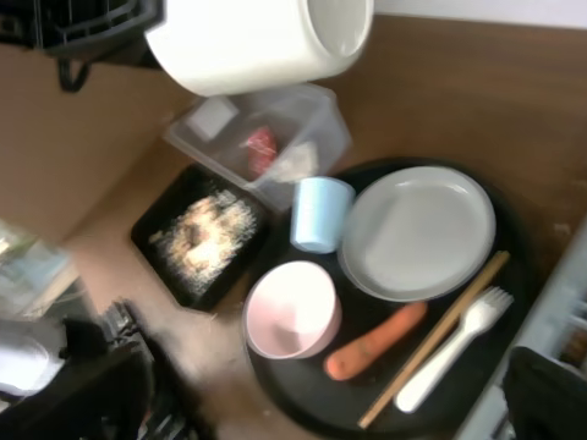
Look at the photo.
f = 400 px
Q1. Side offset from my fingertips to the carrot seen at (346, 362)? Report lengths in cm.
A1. right 2.3 cm

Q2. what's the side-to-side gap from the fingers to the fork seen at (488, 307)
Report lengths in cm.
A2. right 16.7 cm

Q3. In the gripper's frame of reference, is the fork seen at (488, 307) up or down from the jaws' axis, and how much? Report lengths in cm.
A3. down 17.9 cm

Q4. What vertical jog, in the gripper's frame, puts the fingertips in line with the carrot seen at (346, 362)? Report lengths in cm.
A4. down 24.4 cm

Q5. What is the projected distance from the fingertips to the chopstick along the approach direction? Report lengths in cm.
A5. 30.2 cm

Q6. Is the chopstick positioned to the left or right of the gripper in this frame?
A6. right

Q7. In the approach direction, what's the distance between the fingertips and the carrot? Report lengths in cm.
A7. 25.0 cm

